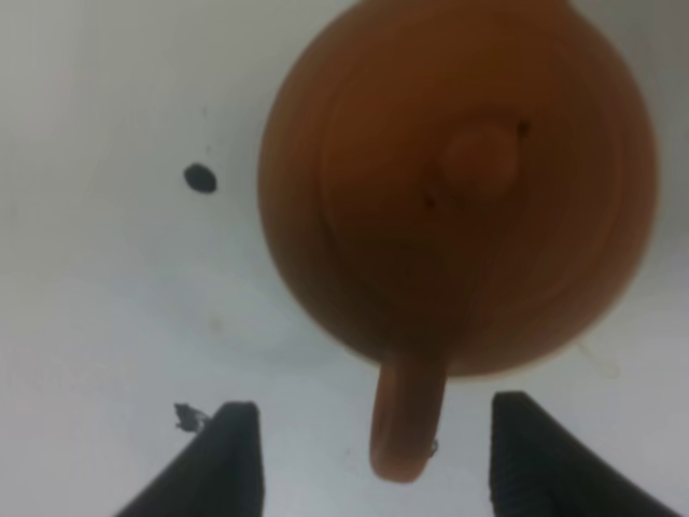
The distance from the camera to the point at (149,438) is 208 mm.
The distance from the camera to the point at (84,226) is 205 mm.
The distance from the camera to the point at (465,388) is 203 mm.
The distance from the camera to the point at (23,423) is 209 mm.
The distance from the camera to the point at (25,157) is 204 mm.
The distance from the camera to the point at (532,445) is 95 mm.
